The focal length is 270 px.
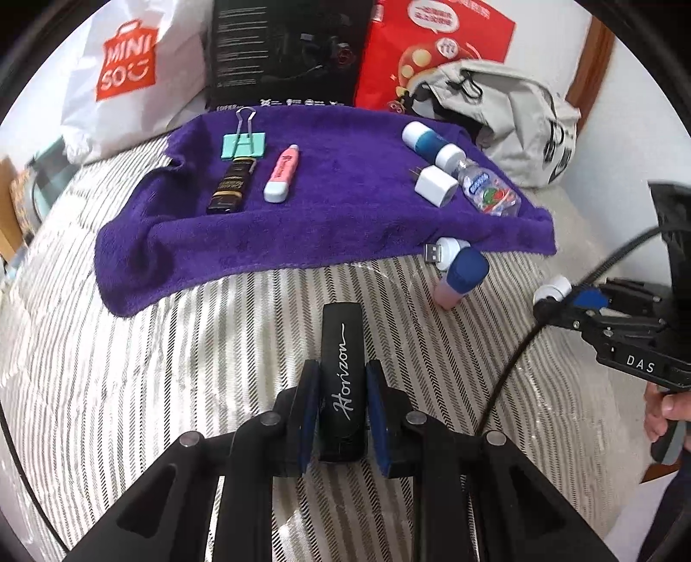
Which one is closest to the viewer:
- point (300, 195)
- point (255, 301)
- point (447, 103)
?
point (255, 301)

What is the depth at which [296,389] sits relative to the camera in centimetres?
9.7

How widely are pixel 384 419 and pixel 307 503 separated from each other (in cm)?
6.0

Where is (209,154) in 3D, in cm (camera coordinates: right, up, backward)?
(-13.0, 14.4, -21.0)

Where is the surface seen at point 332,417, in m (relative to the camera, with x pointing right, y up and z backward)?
(-0.004, -0.050, -0.105)

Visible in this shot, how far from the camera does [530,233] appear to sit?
0.186 meters

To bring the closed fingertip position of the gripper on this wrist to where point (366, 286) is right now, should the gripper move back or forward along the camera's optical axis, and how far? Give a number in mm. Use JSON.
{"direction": "forward", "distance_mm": 31}

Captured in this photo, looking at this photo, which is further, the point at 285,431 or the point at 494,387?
the point at 494,387

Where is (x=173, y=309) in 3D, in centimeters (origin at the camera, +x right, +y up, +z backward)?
(-9.8, -0.5, -13.3)

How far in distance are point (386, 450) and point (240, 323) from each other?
100mm

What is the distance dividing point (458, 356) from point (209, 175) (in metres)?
0.241

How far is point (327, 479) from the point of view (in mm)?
100

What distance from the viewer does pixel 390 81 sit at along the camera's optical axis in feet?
0.891

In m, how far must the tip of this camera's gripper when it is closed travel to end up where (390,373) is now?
0.026

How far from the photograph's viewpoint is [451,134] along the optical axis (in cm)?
28.0

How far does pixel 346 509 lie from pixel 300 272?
13.3 centimetres

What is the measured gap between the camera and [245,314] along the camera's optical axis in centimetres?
14.0

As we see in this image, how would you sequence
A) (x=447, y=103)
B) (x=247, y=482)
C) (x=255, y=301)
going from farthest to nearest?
(x=447, y=103), (x=255, y=301), (x=247, y=482)

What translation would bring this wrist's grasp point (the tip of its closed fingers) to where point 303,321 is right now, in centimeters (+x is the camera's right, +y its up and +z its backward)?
(-2.0, 2.3, -1.2)

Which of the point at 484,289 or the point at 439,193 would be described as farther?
the point at 439,193

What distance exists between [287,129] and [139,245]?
0.718 ft

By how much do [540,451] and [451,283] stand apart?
0.128 m

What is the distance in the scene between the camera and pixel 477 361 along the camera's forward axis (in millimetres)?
143

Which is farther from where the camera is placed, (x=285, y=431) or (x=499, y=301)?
(x=499, y=301)

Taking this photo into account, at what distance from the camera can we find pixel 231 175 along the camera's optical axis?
0.185 m

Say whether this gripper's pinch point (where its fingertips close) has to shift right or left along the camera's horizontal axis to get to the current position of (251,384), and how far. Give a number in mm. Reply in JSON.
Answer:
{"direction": "left", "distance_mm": 44}

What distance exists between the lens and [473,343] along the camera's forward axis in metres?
0.150
